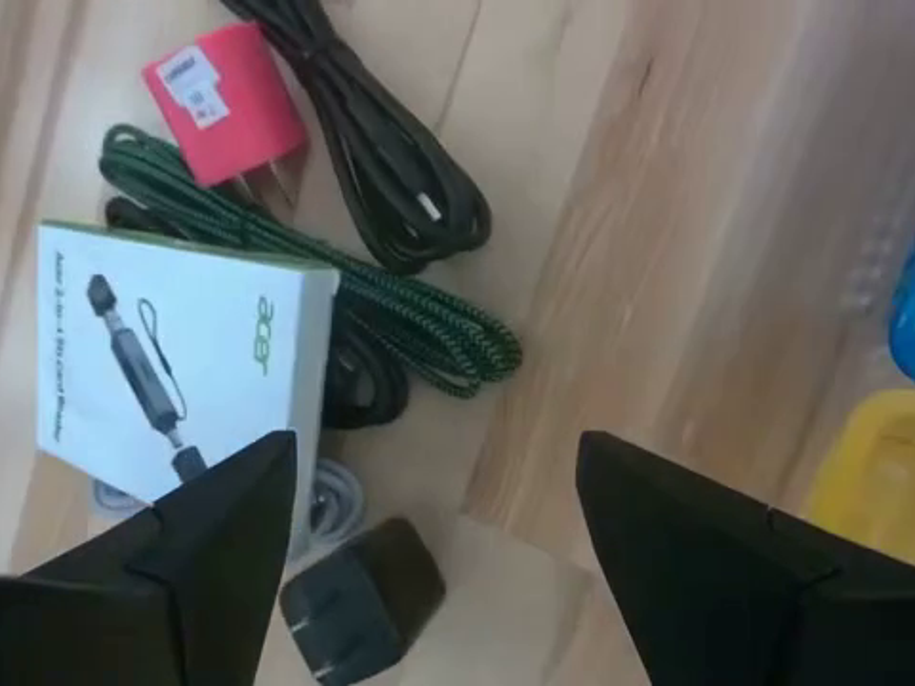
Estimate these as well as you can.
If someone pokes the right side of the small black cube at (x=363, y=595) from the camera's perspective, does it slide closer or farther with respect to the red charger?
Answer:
closer
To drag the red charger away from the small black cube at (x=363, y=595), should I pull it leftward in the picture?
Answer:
yes
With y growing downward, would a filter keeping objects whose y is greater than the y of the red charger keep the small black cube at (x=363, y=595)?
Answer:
yes
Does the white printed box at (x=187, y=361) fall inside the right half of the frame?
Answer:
no
